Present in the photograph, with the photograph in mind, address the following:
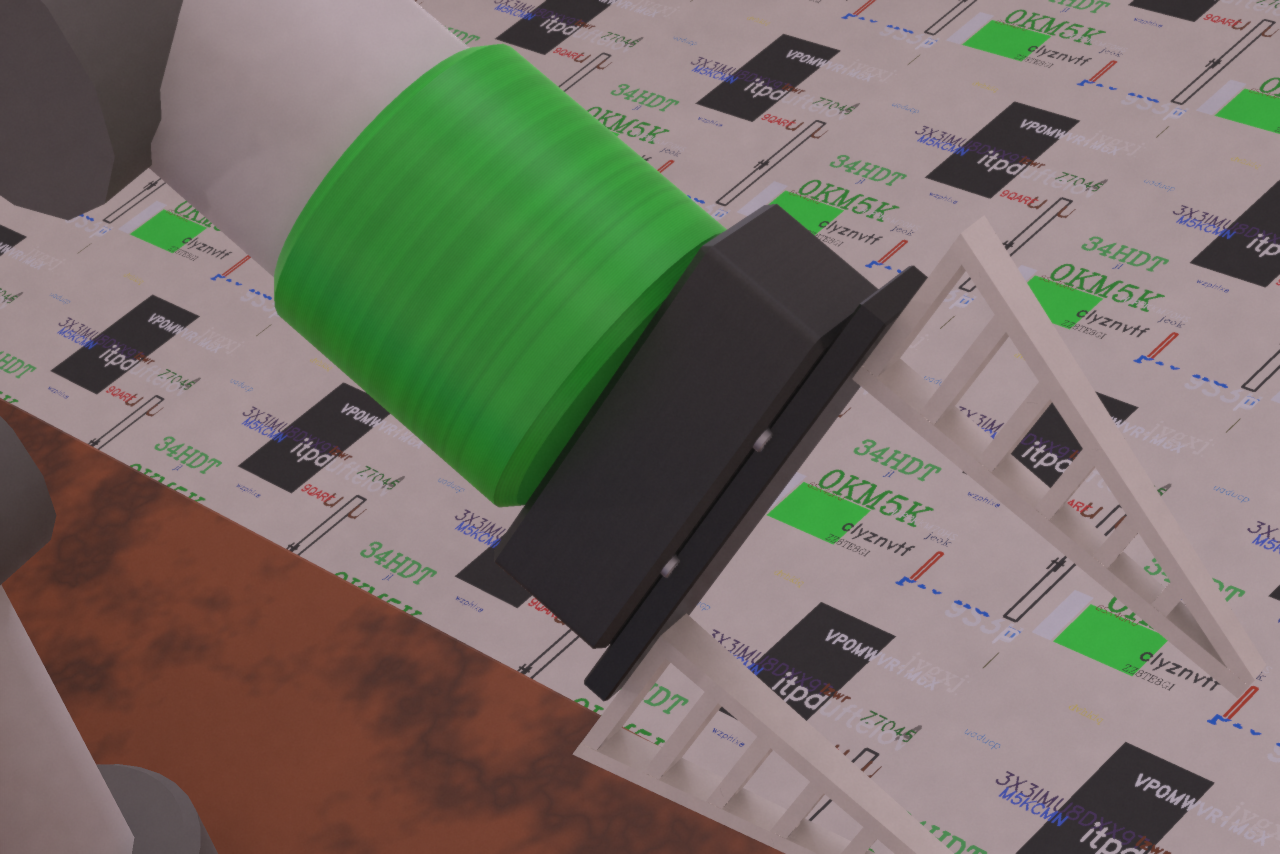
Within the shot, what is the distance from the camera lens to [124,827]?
3.112 ft

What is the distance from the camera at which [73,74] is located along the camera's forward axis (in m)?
0.55

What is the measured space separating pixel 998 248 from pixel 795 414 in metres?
0.05

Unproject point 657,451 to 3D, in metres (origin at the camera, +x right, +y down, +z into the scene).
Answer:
(0.003, 0.004, 0.557)

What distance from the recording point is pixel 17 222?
8.497ft

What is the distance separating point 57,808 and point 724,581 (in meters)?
1.11

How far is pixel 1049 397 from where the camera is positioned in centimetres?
52.8

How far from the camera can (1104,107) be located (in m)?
2.30

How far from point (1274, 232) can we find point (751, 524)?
63.45 inches

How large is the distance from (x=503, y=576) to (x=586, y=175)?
151.5cm

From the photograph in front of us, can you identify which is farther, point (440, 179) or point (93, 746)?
point (93, 746)

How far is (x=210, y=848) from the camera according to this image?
962mm

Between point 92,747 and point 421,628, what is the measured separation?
0.388 ft

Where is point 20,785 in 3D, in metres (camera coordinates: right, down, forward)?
(-0.180, 0.104, 0.902)

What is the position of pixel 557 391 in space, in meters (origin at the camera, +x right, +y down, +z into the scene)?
(-0.014, -0.006, 0.542)

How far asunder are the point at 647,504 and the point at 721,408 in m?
0.03

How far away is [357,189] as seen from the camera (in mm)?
549

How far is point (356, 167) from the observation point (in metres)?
0.55

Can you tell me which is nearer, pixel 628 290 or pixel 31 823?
pixel 628 290

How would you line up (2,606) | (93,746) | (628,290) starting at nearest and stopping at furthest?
(628,290), (2,606), (93,746)

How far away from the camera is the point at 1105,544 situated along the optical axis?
1.751 ft

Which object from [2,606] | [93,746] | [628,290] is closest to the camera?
[628,290]
